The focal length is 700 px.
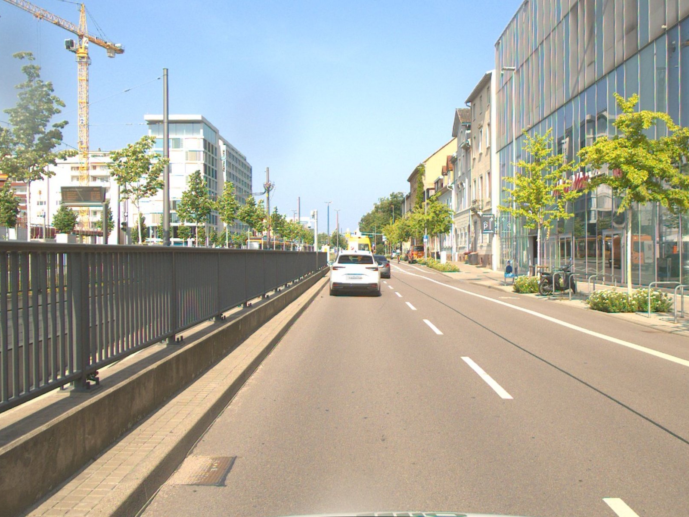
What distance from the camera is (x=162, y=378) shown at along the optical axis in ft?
20.4

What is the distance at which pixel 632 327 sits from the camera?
49.4 ft

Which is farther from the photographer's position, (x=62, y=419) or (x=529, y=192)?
(x=529, y=192)

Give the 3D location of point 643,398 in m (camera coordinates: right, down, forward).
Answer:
(3.17, 1.42, 7.26)

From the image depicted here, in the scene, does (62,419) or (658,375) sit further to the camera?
(658,375)

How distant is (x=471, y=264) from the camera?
62245mm

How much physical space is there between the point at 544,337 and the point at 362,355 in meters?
4.34

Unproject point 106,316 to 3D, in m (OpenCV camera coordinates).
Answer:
(-1.82, 0.42, 5.41)

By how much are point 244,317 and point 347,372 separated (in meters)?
2.66

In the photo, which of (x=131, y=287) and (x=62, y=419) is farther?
(x=131, y=287)

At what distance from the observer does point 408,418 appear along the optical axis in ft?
21.1

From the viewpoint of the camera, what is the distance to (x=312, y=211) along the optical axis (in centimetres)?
3634

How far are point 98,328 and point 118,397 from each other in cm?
56

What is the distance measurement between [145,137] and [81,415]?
26.7 m

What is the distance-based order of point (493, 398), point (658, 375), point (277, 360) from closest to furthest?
point (493, 398)
point (658, 375)
point (277, 360)

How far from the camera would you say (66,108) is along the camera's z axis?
65.0ft

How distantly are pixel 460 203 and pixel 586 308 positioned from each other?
5611cm

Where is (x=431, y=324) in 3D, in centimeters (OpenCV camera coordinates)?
(189, 136, 1496)

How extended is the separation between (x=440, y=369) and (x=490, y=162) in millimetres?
50417

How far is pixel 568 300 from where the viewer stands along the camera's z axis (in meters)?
23.1

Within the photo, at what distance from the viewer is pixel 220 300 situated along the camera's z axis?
9.91 m

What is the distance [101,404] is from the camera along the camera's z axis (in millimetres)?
4779

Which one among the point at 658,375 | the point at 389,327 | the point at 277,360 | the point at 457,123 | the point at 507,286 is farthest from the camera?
the point at 457,123
